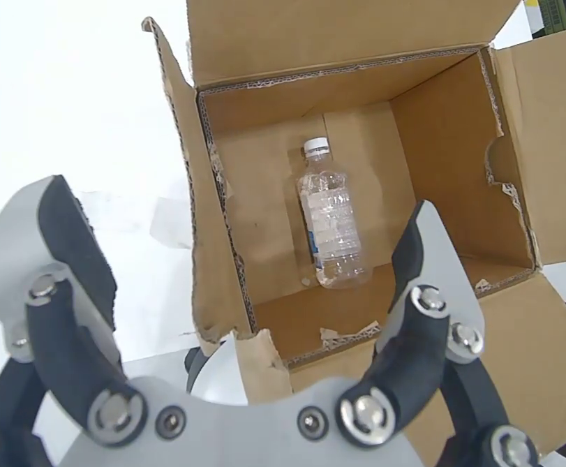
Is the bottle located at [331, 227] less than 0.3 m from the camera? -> no
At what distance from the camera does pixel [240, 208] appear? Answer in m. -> Around 0.421 m.
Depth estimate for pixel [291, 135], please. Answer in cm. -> Maybe 43.9 cm.
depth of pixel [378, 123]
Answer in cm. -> It's roughly 47.8 cm from the lens.
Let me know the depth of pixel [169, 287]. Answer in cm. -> It's about 40.4 cm away.
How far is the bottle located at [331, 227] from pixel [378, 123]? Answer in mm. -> That's roughly 182 mm.
